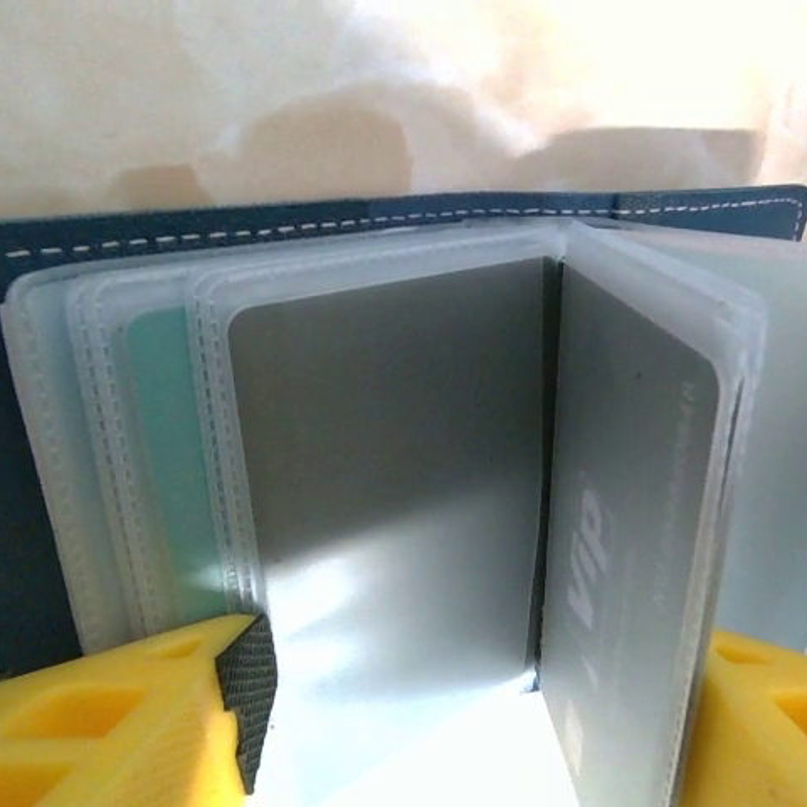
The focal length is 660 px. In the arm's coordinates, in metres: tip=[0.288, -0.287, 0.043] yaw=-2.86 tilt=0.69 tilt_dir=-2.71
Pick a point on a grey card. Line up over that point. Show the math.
Grey card: at (626, 538)
Going straight down, the gripper lands at: (407, 605)
Offset right in the picture ≈ 0.012 m
Offset up in the picture ≈ 0.021 m
Picture right, in the arm's axes = (cos(yaw), sin(yaw)) = (cos(-2.86), sin(-2.86)) = (-0.961, -0.278)
Picture up, in the arm's axes = (-sin(yaw), cos(yaw)) = (0.278, -0.961)
Move = offset right × picture right + offset up × picture up = 0.012 × (-0.961, -0.278) + 0.021 × (0.278, -0.961) = (-0.006, -0.024) m
Target = tip + move = (0.288, -0.287) + (-0.006, -0.024) = (0.282, -0.311) m
Length of the move = √((-0.006)² + (-0.024)²) = 0.025 m
Lined up to begin with (within 0.02 m)? 0.025 ≥ 0.02, so no
